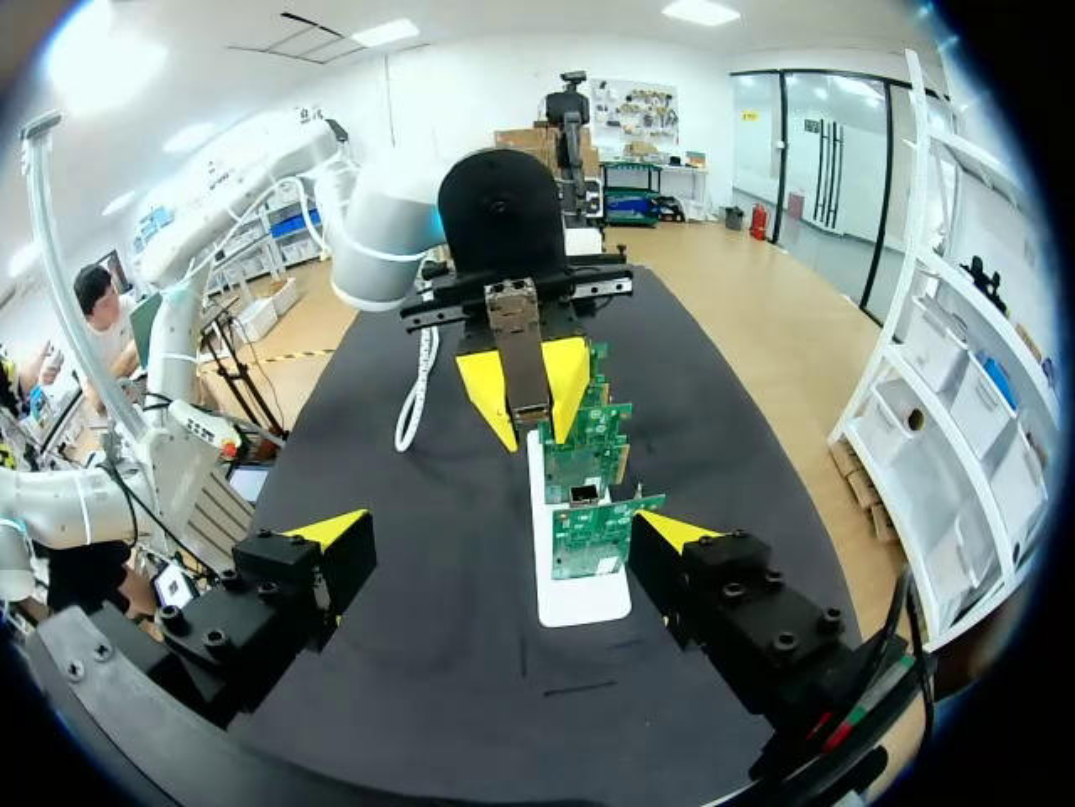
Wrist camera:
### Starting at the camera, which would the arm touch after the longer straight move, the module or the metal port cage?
the metal port cage

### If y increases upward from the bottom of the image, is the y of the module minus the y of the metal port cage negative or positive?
positive

